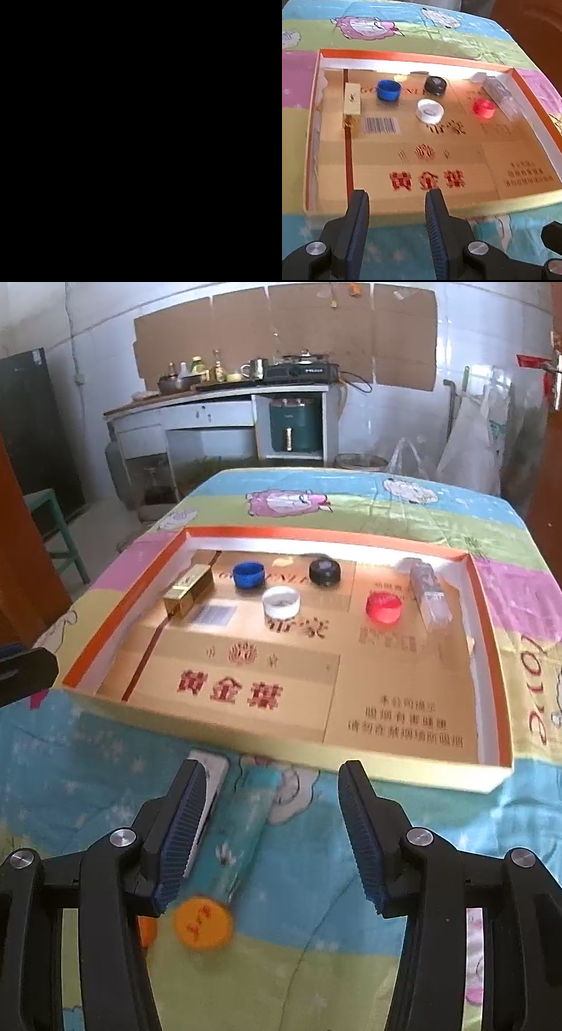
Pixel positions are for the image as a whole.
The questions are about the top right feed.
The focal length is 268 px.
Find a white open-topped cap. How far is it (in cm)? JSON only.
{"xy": [430, 110], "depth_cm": 30.2}
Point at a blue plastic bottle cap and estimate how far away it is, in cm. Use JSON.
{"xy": [388, 90], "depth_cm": 32.3}
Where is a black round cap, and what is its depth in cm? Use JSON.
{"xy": [436, 86], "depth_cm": 34.9}
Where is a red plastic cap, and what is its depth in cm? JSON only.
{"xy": [484, 108], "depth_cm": 33.1}
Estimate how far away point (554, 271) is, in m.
0.06
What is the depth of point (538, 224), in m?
0.24
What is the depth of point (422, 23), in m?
0.53
